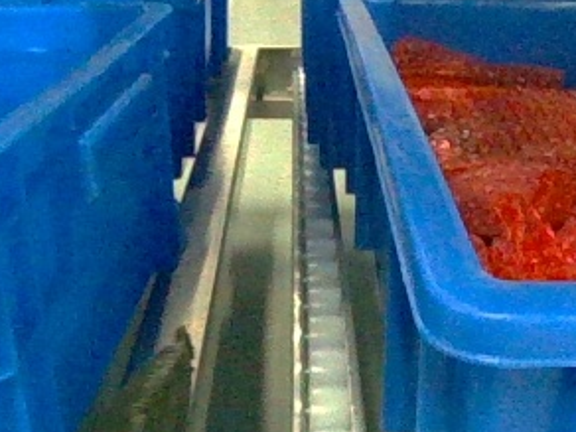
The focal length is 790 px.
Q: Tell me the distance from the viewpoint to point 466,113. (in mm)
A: approx. 556 millimeters
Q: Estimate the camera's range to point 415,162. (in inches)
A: approx. 10.8 inches
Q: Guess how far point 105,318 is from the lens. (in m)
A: approx. 0.413 meters
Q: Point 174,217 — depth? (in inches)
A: approx. 20.7 inches
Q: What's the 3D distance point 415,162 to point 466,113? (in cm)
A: approx. 29.8 centimeters
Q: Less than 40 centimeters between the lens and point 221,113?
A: no
